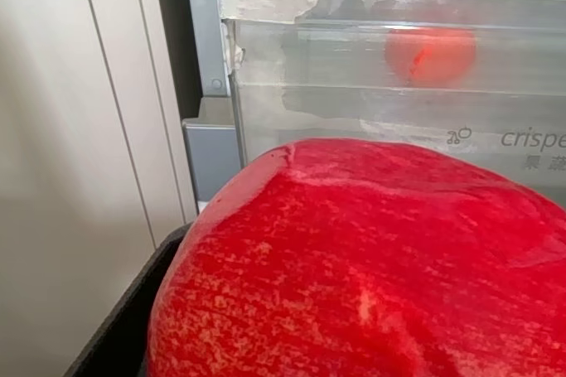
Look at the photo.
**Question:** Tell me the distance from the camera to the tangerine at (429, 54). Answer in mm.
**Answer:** The tangerine at (429, 54) sits 327 mm from the camera.

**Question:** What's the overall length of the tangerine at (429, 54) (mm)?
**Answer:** Taking its longest dimension, the tangerine at (429, 54) measures about 55 mm.

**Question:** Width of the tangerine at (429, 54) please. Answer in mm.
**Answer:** The span of the tangerine at (429, 54) from edge to edge is 35 mm.

